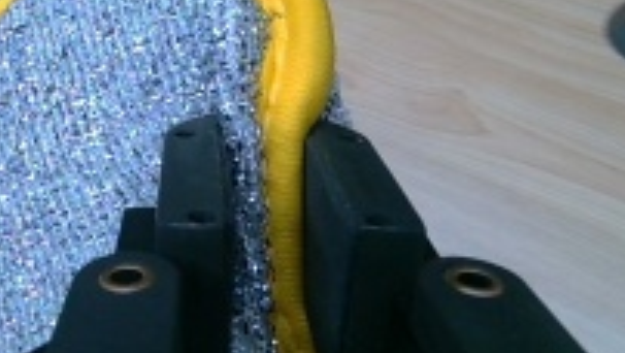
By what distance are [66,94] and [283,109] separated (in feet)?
0.144

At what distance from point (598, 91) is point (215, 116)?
270mm

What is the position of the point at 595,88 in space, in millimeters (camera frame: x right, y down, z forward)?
(127, -41, 330)

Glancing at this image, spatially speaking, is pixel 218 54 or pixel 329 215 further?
pixel 218 54

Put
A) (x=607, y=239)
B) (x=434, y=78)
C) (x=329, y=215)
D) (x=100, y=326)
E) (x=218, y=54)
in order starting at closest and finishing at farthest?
1. (x=100, y=326)
2. (x=329, y=215)
3. (x=218, y=54)
4. (x=607, y=239)
5. (x=434, y=78)

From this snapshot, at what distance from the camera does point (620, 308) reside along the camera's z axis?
277mm

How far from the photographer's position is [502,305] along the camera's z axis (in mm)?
71

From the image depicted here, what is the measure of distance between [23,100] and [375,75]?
0.814 ft

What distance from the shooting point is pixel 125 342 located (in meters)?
0.060

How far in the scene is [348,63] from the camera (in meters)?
0.361

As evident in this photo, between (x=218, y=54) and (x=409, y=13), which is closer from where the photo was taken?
(x=218, y=54)

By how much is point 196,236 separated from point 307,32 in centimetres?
4.6

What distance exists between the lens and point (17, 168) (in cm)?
12.1

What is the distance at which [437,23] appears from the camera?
36.5 centimetres

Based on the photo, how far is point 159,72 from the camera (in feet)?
0.360

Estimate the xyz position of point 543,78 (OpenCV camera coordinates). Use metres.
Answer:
(0.107, -0.047, 0.337)

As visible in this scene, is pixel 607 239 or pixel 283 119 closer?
pixel 283 119

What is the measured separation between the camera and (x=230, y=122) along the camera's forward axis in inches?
4.06

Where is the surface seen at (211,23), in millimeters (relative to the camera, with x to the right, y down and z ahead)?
(-17, -25, 109)

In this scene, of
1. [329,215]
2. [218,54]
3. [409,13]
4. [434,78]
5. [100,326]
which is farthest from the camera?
[409,13]

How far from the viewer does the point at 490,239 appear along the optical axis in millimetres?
299

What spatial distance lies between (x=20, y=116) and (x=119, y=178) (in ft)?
0.098

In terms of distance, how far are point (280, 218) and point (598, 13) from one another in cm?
30.4
